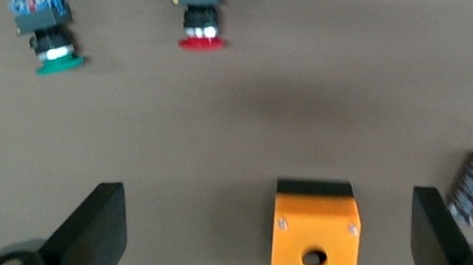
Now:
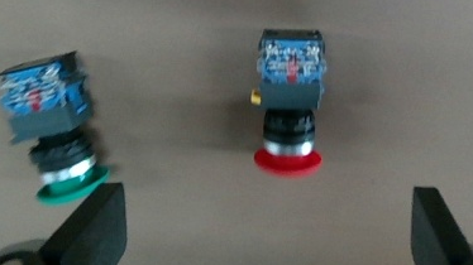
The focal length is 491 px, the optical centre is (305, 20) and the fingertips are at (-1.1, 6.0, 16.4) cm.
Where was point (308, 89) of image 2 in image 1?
out of view
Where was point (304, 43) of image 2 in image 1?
out of view
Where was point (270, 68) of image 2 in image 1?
out of view
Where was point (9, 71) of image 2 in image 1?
out of view
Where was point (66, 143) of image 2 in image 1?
[53, 33]
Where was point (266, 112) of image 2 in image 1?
[184, 10]
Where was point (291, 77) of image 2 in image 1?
out of view
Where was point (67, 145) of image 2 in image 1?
[54, 35]
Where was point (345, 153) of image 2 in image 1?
[246, 42]
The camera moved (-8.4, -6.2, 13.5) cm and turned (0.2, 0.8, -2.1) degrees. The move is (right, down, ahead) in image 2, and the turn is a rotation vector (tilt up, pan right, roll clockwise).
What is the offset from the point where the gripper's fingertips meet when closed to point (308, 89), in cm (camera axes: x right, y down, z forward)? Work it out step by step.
Same point in image 1: out of view, so can't triangulate
Estimated depth ≈ 26.0 cm
Right of the camera = (x - centre x) × depth / focal length = (308 - 305) × 26.0 / 491 = 0.2 cm
Down from the camera = (y - centre y) × depth / focal length = (89 - 20) × 26.0 / 491 = 3.7 cm
From the fingertips = (right, down, depth) - fingertips = (0.2, 3.7, 26.0) - (-1.1, 6.0, 16.4) = (1.3, -2.3, 9.6) cm
Would closing now pinch that exact spot? no
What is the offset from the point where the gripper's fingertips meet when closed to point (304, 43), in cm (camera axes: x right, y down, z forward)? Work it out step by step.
Same point in image 1: out of view, so can't triangulate
Estimated depth ≈ 25.7 cm
Right of the camera = (x - centre x) × depth / focal length = (304 - 305) × 25.7 / 491 = -0.1 cm
Down from the camera = (y - centre y) × depth / focal length = (43 - 20) × 25.7 / 491 = 1.2 cm
From the fingertips = (right, down, depth) - fingertips = (-0.1, 1.2, 25.7) - (-1.1, 6.0, 16.4) = (1.0, -4.8, 9.3) cm
Would closing now pinch that exact spot? no
